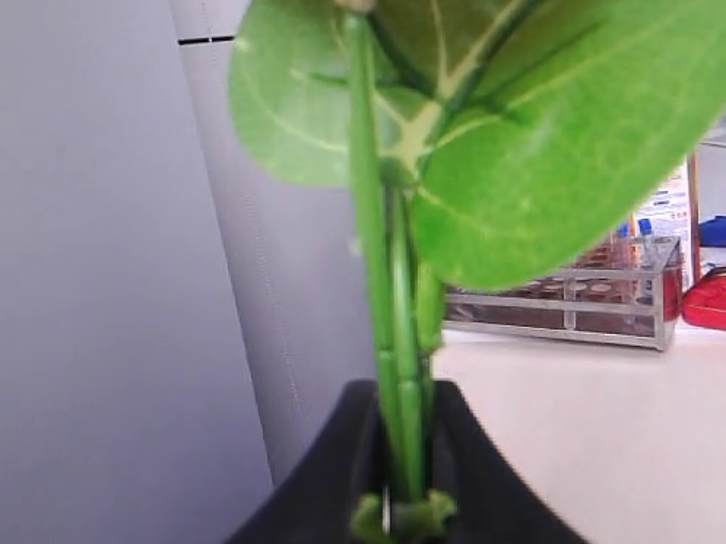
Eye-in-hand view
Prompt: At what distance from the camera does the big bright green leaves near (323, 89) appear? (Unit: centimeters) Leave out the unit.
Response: 11.1

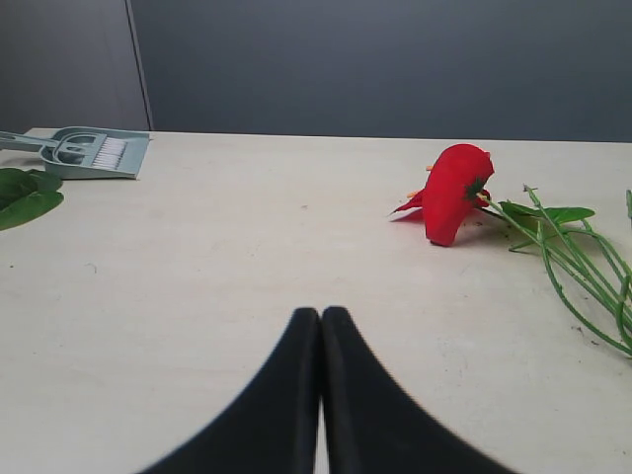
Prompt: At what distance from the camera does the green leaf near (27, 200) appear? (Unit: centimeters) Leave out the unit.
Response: 51.8

